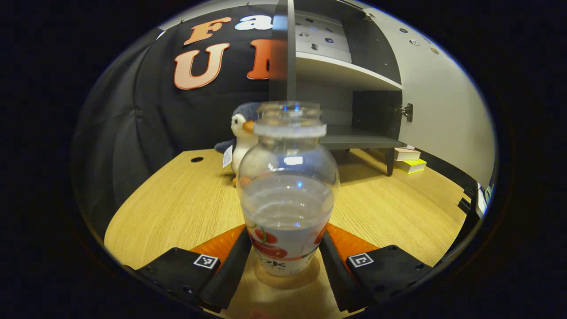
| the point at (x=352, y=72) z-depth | 23.8 centimetres. |
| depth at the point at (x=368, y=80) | 26.9 centimetres. |
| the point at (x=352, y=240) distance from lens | 9.3 centimetres. |
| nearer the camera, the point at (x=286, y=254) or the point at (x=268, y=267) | The point at (x=286, y=254). |
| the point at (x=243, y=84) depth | 54.6 centimetres. |
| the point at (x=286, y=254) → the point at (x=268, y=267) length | 5.8 centimetres. |
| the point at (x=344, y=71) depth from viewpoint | 24.8 centimetres. |
